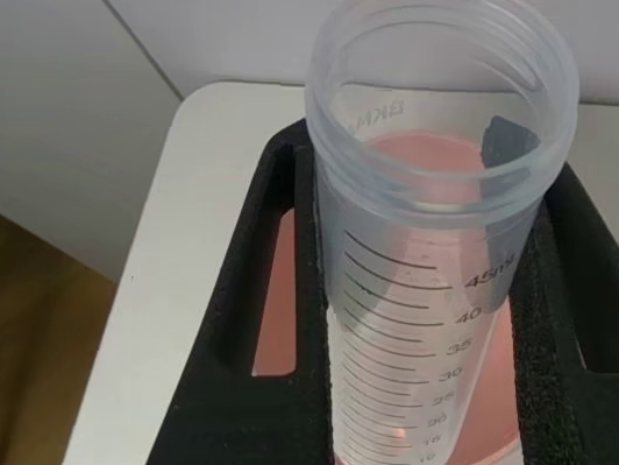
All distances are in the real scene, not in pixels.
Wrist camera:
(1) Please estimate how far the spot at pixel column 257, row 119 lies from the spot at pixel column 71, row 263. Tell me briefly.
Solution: It comes to 97.5 cm.
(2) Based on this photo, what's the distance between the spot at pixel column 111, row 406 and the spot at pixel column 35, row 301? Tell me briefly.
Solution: About 98.6 cm apart.
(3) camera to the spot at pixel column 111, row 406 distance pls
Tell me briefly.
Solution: Maybe 42.5 cm.
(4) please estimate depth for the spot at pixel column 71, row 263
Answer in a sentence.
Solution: The spot at pixel column 71, row 263 sits about 134.7 cm away.
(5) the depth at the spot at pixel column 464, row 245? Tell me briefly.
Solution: Around 9.9 cm.
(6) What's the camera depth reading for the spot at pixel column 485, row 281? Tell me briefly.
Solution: 10.7 cm.
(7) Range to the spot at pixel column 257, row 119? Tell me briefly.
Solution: Close to 46.0 cm.
